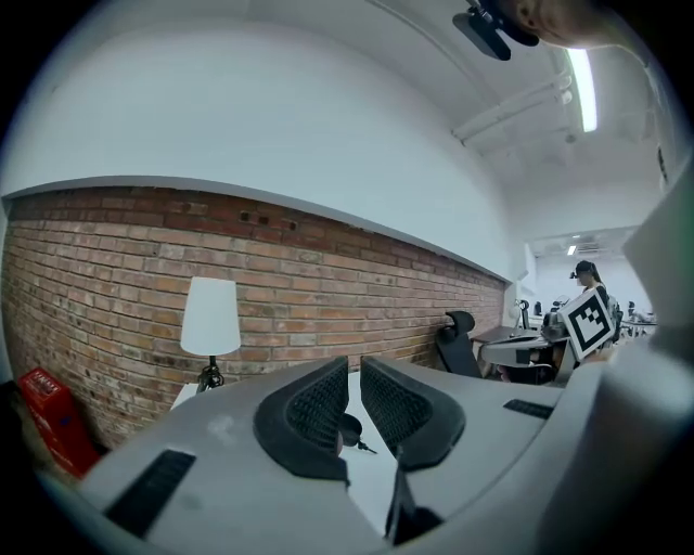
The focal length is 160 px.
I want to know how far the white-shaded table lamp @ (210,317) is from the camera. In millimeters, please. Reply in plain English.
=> 301 millimeters from the camera.
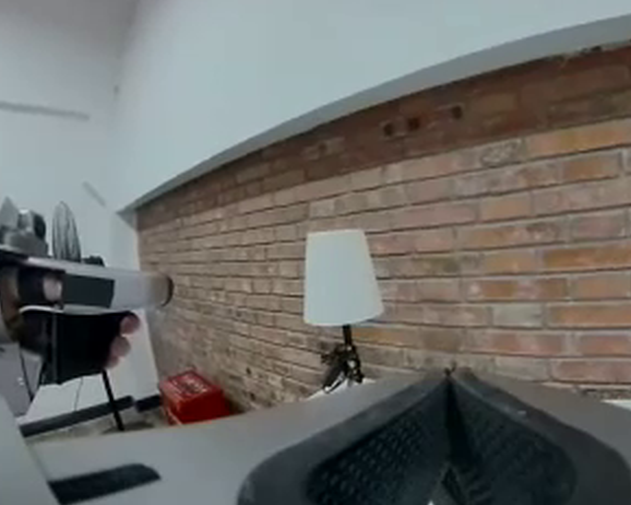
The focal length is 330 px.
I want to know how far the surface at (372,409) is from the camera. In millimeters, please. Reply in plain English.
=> 89 millimeters from the camera.
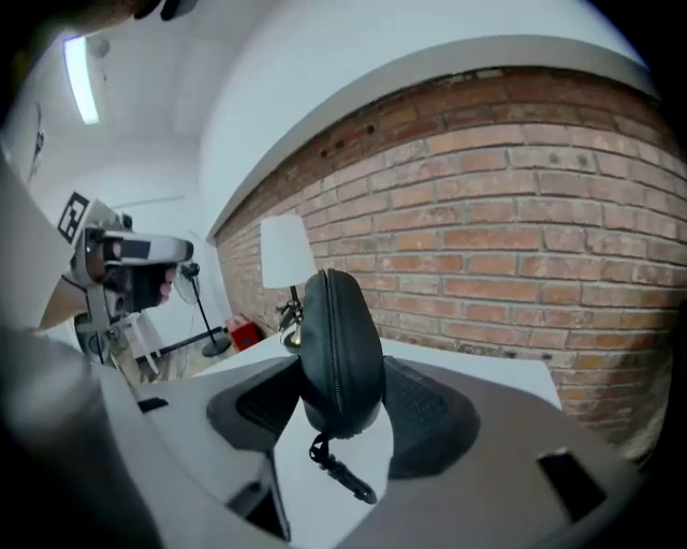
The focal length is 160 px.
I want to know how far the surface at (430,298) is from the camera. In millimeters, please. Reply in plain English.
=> 398 millimeters from the camera.
